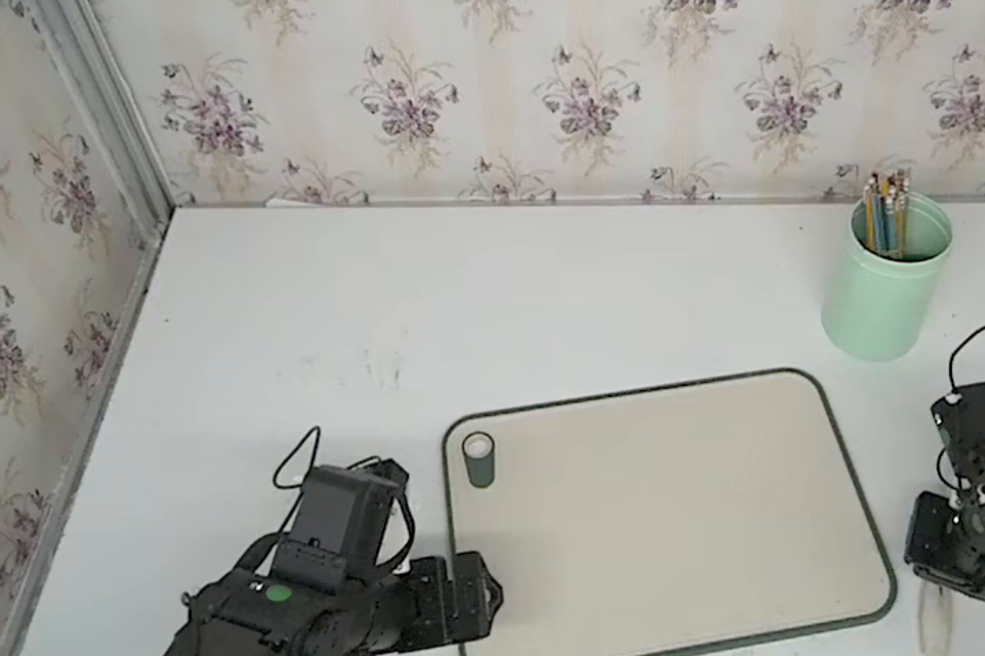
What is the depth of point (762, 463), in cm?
99.5
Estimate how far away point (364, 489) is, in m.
0.686
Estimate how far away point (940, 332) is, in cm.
111.2
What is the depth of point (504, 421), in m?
1.030
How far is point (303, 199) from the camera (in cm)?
125.7
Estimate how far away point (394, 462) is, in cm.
81.2
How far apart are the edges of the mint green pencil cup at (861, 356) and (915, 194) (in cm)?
18.6
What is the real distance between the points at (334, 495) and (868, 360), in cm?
62.4
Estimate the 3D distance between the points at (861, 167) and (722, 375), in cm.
36.1
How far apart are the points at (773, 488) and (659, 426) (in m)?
0.128
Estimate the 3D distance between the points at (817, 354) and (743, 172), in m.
0.268
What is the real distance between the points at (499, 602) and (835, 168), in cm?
69.4
